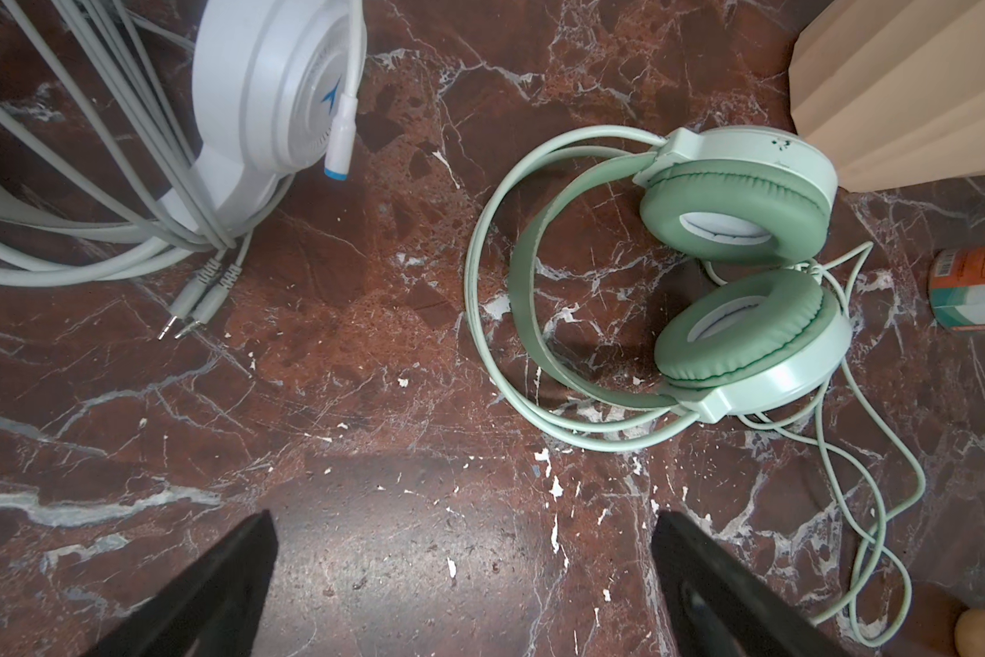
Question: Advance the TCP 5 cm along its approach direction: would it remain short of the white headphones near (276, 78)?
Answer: Yes.

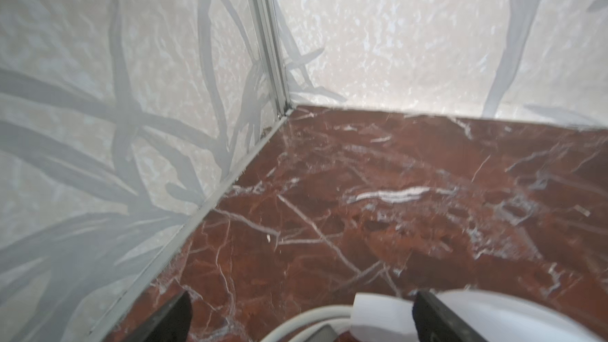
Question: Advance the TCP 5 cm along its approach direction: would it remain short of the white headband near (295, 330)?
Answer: Yes.

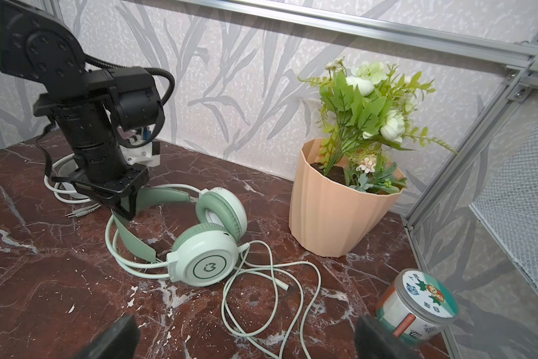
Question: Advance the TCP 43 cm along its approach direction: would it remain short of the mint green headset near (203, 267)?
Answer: No.

